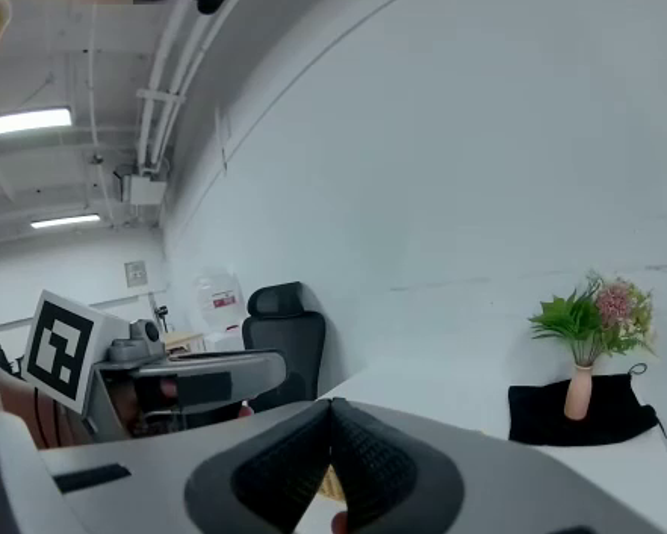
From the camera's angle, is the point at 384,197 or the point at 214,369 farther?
the point at 384,197

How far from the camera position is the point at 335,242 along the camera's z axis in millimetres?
911

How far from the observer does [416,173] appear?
651mm

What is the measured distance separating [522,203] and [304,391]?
102.4 centimetres

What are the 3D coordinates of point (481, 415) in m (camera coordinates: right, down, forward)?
(0.356, 0.348, 0.422)

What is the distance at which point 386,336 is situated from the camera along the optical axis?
77.8 cm

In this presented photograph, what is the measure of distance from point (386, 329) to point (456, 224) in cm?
41.6

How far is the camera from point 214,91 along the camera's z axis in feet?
5.593

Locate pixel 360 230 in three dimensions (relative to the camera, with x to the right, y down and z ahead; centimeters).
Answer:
(9.8, -13.1, 81.8)

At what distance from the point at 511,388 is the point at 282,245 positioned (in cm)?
111.6

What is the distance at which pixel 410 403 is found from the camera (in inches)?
21.69

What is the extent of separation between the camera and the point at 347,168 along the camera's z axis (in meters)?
0.834

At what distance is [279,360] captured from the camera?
6.34 inches

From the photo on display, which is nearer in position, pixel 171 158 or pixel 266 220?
pixel 266 220

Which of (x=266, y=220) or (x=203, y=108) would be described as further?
(x=203, y=108)

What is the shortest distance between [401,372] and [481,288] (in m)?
0.405

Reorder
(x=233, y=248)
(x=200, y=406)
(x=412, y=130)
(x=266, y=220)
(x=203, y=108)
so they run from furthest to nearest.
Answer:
(x=203, y=108) → (x=233, y=248) → (x=266, y=220) → (x=412, y=130) → (x=200, y=406)

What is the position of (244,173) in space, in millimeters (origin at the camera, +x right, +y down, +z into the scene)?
(-578, -618, 1398)

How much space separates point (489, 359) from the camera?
53.4 cm

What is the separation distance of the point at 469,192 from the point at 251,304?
105.6 cm

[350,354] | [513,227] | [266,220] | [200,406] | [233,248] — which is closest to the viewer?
[200,406]

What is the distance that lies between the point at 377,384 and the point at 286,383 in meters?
0.479

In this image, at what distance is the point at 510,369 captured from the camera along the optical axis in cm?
49.0
